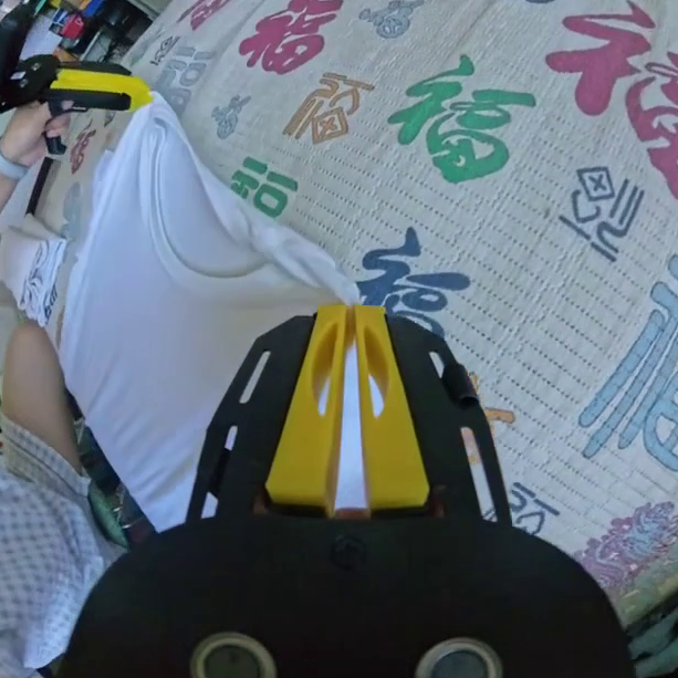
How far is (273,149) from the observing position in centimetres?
22.8

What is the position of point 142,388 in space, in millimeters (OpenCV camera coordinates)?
(-224, 59, 313)

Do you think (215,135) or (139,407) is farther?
(139,407)

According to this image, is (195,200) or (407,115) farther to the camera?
(195,200)

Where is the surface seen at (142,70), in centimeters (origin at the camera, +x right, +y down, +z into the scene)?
(-32.7, -41.8, 32.1)

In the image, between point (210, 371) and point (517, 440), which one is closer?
point (517, 440)

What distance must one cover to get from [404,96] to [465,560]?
254mm

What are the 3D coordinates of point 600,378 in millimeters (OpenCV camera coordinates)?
(160, 28, 149)

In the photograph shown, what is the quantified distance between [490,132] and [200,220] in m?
0.251

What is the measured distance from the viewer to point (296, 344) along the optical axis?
0.097m

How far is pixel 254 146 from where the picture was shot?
235 millimetres

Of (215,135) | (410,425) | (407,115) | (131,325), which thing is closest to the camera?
(410,425)

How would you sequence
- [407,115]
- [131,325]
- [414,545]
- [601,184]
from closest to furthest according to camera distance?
[414,545] → [601,184] → [407,115] → [131,325]

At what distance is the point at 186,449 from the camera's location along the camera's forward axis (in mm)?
290

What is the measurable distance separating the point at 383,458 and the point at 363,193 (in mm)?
182

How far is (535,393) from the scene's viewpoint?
6.54 inches

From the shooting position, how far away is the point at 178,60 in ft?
0.931

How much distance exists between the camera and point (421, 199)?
18.2 centimetres

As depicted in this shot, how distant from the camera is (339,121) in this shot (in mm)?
202

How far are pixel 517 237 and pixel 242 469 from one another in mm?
185

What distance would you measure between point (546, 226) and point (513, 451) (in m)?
0.143

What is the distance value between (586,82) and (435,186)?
0.488ft

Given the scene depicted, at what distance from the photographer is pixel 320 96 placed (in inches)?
8.18
